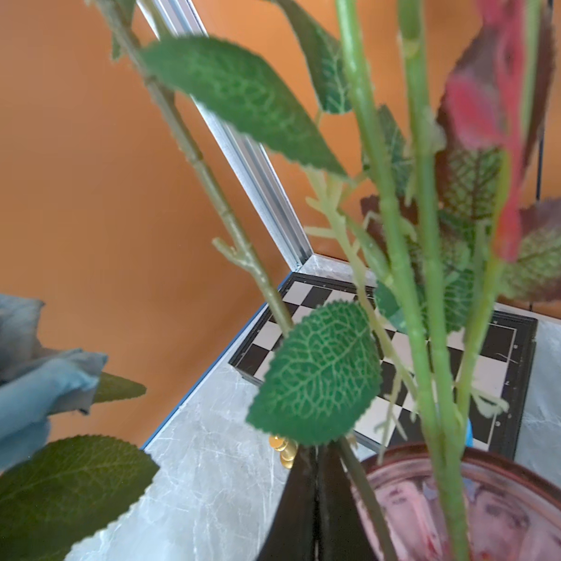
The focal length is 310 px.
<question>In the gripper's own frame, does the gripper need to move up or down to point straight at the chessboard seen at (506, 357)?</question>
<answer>Down.</answer>
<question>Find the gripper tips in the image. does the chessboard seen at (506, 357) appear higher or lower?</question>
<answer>Higher.</answer>
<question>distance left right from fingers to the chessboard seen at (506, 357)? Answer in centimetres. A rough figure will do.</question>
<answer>17 centimetres right.</answer>
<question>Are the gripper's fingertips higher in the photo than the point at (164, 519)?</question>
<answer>Yes.</answer>
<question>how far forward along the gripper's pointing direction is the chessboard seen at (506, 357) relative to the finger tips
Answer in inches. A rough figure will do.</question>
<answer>Approximately 6 inches.</answer>
